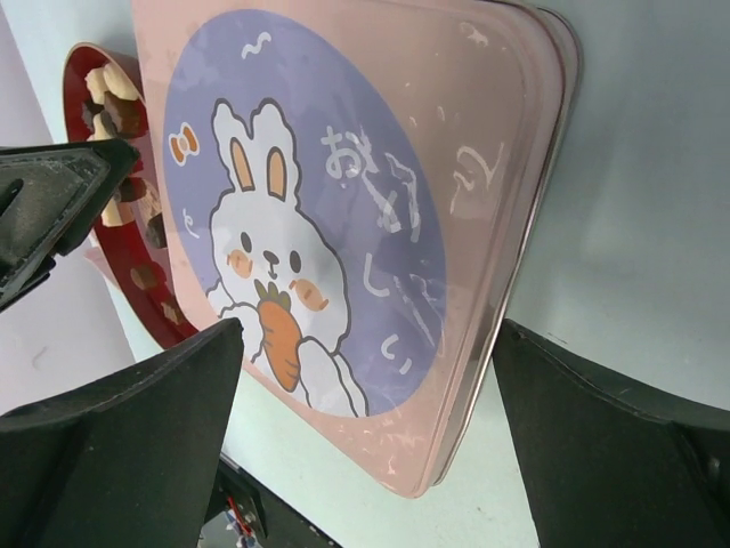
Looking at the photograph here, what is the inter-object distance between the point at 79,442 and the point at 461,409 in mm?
118

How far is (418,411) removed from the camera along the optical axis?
0.160 meters

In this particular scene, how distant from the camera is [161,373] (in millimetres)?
95

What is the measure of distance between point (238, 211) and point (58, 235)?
0.094 metres

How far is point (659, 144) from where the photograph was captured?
13.1cm

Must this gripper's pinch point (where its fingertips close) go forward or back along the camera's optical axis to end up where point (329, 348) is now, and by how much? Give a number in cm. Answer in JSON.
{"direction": "forward", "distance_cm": 3.0}

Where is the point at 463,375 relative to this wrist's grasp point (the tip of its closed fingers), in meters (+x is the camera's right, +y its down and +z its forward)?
(0.031, 0.014, -0.007)

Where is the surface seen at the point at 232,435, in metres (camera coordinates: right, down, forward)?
(-0.157, 0.180, 0.505)

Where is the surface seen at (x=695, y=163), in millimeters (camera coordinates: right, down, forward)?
(93, -33, 126)

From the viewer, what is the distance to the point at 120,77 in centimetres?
36.3

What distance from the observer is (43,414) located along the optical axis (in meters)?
0.071

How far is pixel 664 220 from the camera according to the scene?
137 millimetres

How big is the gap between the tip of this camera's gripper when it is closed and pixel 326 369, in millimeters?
45

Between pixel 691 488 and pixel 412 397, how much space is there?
0.106 metres

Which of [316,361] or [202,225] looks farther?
[202,225]

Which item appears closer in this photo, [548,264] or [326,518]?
[548,264]

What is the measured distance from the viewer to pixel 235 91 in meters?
0.165

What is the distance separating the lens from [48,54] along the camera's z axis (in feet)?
1.689

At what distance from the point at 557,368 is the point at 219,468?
559mm

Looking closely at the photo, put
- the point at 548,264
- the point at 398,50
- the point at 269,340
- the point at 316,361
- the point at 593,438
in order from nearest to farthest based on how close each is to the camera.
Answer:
the point at 593,438, the point at 398,50, the point at 548,264, the point at 316,361, the point at 269,340

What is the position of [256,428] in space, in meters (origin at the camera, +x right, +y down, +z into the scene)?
(-0.114, 0.151, 0.444)

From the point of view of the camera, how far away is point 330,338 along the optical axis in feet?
0.578

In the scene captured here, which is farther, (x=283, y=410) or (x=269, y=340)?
(x=283, y=410)

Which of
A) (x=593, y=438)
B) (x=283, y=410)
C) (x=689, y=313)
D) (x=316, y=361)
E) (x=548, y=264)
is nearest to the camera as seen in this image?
(x=593, y=438)

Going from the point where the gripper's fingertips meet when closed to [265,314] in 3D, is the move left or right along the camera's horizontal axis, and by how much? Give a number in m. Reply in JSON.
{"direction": "left", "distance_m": 0.047}

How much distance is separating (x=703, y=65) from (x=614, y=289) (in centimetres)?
7.1

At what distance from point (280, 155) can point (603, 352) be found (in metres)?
0.138
